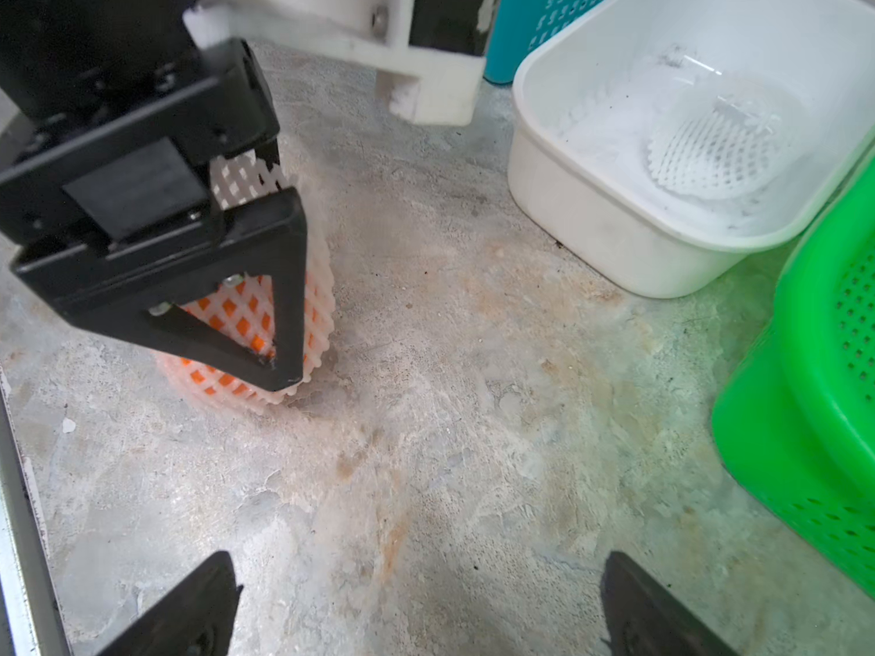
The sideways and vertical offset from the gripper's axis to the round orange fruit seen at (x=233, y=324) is 2.7 inches to the left and 1.1 inches up.
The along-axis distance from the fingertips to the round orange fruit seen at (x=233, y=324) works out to 2.9 inches.
